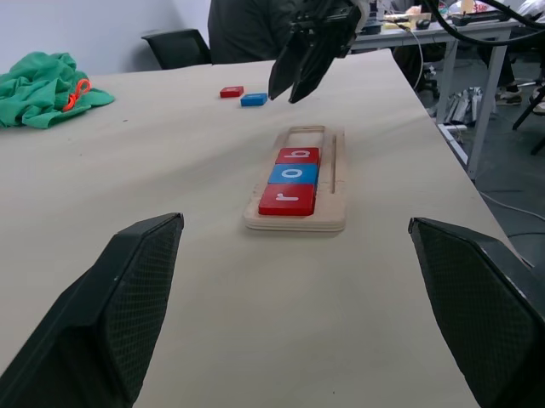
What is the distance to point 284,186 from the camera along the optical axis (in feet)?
0.71

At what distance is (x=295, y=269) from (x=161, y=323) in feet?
0.32

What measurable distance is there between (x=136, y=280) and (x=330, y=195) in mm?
158

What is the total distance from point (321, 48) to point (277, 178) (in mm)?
132

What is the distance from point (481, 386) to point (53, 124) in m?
0.54

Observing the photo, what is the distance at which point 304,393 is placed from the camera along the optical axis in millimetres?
109

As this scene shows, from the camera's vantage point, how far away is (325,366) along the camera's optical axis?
118 millimetres

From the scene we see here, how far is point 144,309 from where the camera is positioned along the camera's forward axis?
71 mm

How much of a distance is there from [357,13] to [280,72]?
99 millimetres

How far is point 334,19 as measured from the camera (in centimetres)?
26.1

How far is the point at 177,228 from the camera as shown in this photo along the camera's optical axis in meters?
0.10

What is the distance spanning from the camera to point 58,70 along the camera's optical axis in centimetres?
49.2

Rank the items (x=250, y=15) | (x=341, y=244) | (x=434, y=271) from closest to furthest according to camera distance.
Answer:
1. (x=434, y=271)
2. (x=341, y=244)
3. (x=250, y=15)

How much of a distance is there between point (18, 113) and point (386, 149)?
0.47m

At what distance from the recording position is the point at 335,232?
19.4cm

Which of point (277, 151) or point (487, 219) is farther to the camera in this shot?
point (277, 151)

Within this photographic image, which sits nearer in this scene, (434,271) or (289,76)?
(434,271)

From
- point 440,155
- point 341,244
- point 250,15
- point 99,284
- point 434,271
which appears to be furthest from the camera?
point 250,15

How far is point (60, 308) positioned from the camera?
0.06m

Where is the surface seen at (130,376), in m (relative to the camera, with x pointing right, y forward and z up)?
(-0.028, 0.065, -0.034)

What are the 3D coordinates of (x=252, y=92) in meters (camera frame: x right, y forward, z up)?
(-0.033, 0.501, 0.172)

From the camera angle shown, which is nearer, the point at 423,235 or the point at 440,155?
the point at 423,235

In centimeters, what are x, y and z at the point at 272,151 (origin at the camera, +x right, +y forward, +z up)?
(-0.1, 28.4, 4.6)
